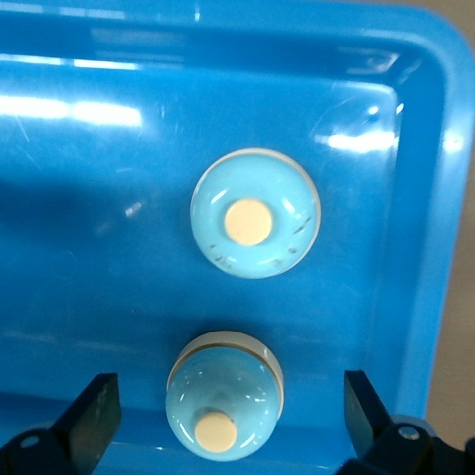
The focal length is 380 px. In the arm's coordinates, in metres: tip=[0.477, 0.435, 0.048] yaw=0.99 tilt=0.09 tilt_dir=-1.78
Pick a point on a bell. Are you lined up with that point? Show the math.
Bell: at (224, 397)
Going straight down, the gripper lands at: (242, 339)
Offset right in the picture ≈ -0.006 m
Offset up in the picture ≈ -0.018 m
Picture right, in the arm's axes = (cos(yaw), sin(yaw)) = (cos(0.99), sin(0.99)) = (0.549, 0.836)
Picture up, in the arm's axes = (-sin(yaw), cos(yaw)) = (-0.836, 0.549)
Move = offset right × picture right + offset up × picture up = -0.006 × (0.549, 0.836) + (-0.018) × (-0.836, 0.549) = (0.012, -0.015) m
Target = tip + move = (0.477, 0.435) + (0.012, -0.015) = (0.489, 0.420) m
Distance to move = √(0.012² + (-0.015)²) = 0.019 m
Lined up (within 0.02 m)? 0.019 < 0.02, so yes
